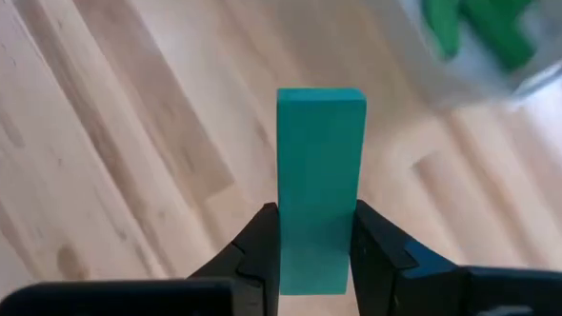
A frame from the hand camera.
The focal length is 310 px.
<question>depth from camera for the surface at (404, 8)</question>
<answer>270 millimeters</answer>
<question>Tell me how far into the scene the surface at (71, 154) sits, measured from the camera.</question>
<answer>256 millimeters</answer>
<question>The surface at (19, 226) is how far from the camera?</question>
<answer>251 millimeters</answer>
<question>Estimate depth: the surface at (402, 226).</question>
<answer>263 millimeters</answer>
